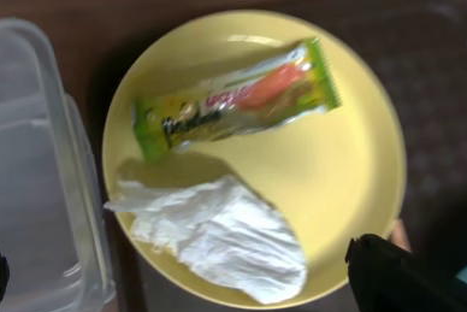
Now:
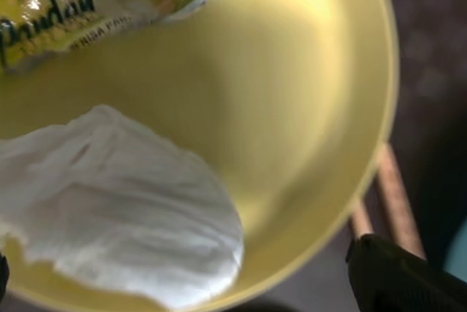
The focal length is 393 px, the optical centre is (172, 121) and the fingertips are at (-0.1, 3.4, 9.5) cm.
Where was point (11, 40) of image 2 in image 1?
[171, 130]
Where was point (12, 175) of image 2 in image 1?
[174, 209]
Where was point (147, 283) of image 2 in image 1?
[248, 284]
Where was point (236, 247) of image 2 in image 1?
[302, 270]
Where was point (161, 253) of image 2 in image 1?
[257, 267]
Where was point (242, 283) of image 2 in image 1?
[305, 294]
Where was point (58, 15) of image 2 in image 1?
[200, 119]
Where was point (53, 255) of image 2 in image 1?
[192, 260]
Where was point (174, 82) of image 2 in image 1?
[268, 168]
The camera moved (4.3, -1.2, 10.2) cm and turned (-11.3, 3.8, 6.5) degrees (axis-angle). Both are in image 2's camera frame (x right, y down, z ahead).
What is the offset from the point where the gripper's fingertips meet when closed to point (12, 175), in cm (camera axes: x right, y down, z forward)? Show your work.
In image 1: (174, 209)
Lens distortion: small
Without the rotation = (174, 209) rotated by (11.3, -3.8, -6.5) degrees = (154, 131)
Parallax in x = 154 − 12 = 142 px
Pixels from centre = 154 − 172 = -18 px
Depth = (focal length × move right − pixels from centre × move ahead) / parallax = (393 × 4.3 − (-18) × 10.2) / 142 = (1689.9 − (-183.6)) / 142 = 1873.5 / 142 = 13.2 cm
Right of the camera = (x − centre x) × depth / focal length = (12 − 172) × 13.2 / 393 = -5.4 cm
Down from the camera = (y − centre y) × depth / focal length = (175 − 121) × 13.2 / 393 = 1.8 cm
From the fingertips = (right, down, depth) − fingertips = (-5.4, 1.8, 13.2) − (-0.1, 3.4, 9.5) = (-5.3, -1.6, 3.7) cm
If I closed now, would that point be between the fingertips? no
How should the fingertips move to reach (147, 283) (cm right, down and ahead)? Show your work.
In image 1: (248, 284)
Lens distortion: small
Without the rotation = (248, 284) rotated by (11.3, -3.8, -6.5) degrees = (230, 190)
Parallax in y = 190 − 283 = -93 px
Pixels from centre = 190 − 121 = 69 px
Depth = (focal length × move down − pixels from centre × move ahead) / parallax = (393 × (-1.2) − 69 × 10.2) / (-93) = (-471.6 − 703.8) / (-93) = -1175.4 / (-93) = 12.6 cm
Right of the camera = (x − centre x) × depth / focal length = (147 − 172) × 12.6 / 393 = -0.8 cm
Down from the camera = (y − centre y) × depth / focal length = (283 − 121) × 12.6 / 393 = 5.2 cm
From the fingertips = (right, down, depth) − fingertips = (-0.8, 5.2, 12.6) − (-0.1, 3.4, 9.5) = (-0.7, 1.8, 3.1) cm
If I closed now, would that point be between the fingertips? no
